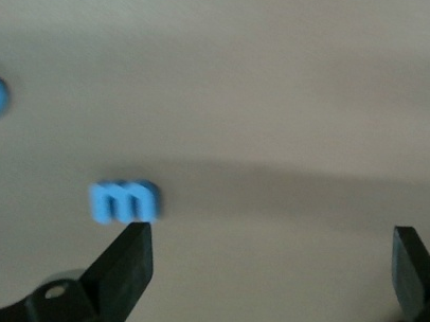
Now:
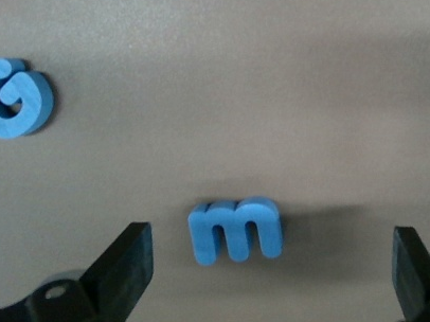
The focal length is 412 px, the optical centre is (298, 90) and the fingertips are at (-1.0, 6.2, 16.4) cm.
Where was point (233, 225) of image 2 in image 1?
[121, 198]
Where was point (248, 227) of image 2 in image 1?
[132, 200]
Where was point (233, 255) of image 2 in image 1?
[120, 218]
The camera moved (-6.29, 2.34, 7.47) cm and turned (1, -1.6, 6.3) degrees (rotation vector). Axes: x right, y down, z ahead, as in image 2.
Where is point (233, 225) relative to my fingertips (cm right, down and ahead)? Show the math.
In image 1: (121, 198)
Lens distortion: small
Corrected for the turn = (121, 198) rotated by (-1, 1.6, -6.3) degrees = (147, 223)
Disparity in x = 147 - 233 = -86 px
Pixels from centre = 147 - 298 = -151 px
Depth = (focal length · move right - pixels from centre · move ahead) / disparity = (412 · (-6.29) - (-151) · 7.47) / (-86) = (-2591.48 - (-1127.97)) / (-86) = -1463.51 / (-86) = 17.0 cm
Right of the camera = (x - centre x) · depth / focal length = (233 - 298) · 17.0 / 412 = -2.7 cm
Down from the camera = (y - centre y) · depth / focal length = (225 - 90) · 17.0 / 412 = 5.6 cm
Offset = (right, down, depth) - fingertips = (-2.7, 5.6, 17.0) - (-1.0, 6.2, 16.4) = (-1.7, -0.6, 0.6) cm
Between the fingers? maybe
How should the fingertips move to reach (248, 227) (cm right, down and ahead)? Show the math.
In image 1: (132, 200)
Lens distortion: small
Corrected for the turn = (132, 200) rotated by (-1, 1.6, -6.3) degrees = (158, 223)
Disparity in x = 158 - 248 = -90 px
Pixels from centre = 158 - 298 = -140 px
Depth = (focal length · move right - pixels from centre · move ahead) / disparity = (412 · (-6.29) - (-140) · 7.47) / (-90) = (-2591.48 - (-1045.8)) / (-90) = -1545.68 / (-90) = 17.2 cm
Right of the camera = (x - centre x) · depth / focal length = (248 - 298) · 17.2 / 412 = -2.1 cm
Down from the camera = (y - centre y) · depth / focal length = (227 - 90) · 17.2 / 412 = 5.7 cm
Offset = (right, down, depth) - fingertips = (-2.1, 5.7, 17.2) - (-1.0, 6.2, 16.4) = (-1.1, -0.5, 0.8) cm
Between the fingers? maybe
